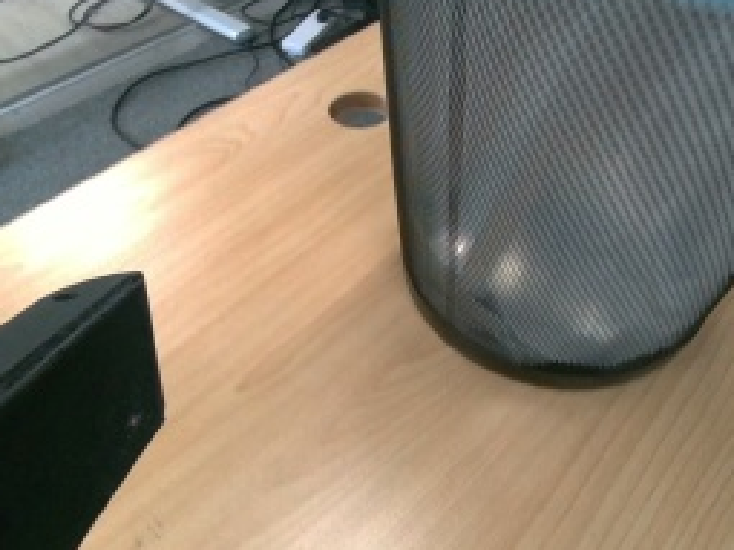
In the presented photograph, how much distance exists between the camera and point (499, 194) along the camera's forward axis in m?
0.25

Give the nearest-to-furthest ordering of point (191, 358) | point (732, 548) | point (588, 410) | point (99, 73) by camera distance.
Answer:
point (732, 548)
point (588, 410)
point (191, 358)
point (99, 73)

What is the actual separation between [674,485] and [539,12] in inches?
9.10

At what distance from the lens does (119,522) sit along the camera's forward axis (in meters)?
0.30

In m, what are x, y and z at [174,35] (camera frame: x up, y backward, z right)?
(0.667, -1.833, -0.532)

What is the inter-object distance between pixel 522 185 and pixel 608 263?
0.05 m

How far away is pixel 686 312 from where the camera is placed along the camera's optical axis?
28.7 cm

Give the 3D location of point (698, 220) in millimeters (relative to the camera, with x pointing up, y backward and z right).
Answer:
(21, -231, 128)

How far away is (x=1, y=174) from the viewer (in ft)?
4.83

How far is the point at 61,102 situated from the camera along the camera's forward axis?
5.396 ft

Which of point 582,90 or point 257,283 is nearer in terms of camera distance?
point 582,90

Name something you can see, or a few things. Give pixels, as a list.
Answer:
- mesh wall [565,188]

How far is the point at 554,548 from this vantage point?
274 mm

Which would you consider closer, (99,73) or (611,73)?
(611,73)

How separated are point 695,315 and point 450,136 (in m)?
0.16

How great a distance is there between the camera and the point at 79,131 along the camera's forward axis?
1.56 metres

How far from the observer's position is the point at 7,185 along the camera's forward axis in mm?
1442

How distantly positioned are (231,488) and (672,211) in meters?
0.23
